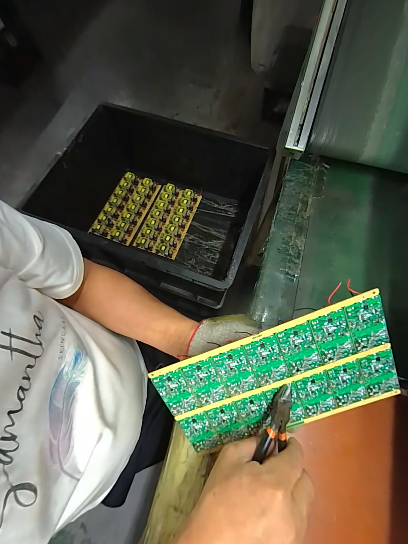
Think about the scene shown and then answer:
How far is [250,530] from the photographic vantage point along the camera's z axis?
198 mm

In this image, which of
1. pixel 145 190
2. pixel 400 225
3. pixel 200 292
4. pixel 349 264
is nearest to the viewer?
pixel 349 264

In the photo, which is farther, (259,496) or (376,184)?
(376,184)

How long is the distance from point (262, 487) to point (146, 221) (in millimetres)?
735

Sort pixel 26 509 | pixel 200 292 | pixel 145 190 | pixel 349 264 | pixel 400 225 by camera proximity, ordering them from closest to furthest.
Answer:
1. pixel 26 509
2. pixel 349 264
3. pixel 400 225
4. pixel 200 292
5. pixel 145 190

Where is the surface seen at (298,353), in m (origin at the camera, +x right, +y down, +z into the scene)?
(0.107, 0.092, 0.254)

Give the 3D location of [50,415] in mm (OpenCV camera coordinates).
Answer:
(-161, 150, 235)

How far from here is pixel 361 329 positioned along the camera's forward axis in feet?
0.81

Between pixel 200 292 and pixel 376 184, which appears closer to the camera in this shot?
pixel 376 184

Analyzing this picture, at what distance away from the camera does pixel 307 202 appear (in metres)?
0.51

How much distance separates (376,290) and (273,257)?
22.8 centimetres

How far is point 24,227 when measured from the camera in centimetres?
25.1

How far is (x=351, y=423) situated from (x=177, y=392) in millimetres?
269

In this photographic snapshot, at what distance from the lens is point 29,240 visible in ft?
0.83

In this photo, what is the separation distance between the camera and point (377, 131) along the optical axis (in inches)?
19.58

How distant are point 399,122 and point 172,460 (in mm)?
792

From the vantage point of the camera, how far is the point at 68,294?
1.025 ft

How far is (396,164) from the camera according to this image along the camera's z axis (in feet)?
1.66

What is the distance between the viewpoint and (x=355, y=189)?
528 mm

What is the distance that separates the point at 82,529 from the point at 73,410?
1246 mm

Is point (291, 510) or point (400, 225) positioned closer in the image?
point (291, 510)

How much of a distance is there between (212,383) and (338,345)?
0.15 meters

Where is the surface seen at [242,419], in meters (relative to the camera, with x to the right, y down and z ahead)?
(0.049, 0.187, 0.284)
